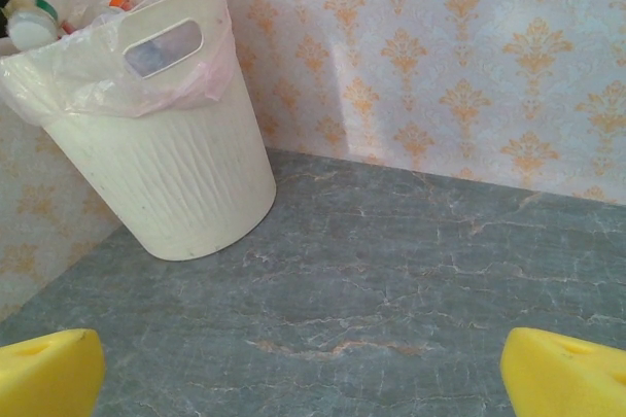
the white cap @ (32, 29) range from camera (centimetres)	38
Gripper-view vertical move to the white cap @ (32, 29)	up
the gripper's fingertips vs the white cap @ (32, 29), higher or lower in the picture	lower
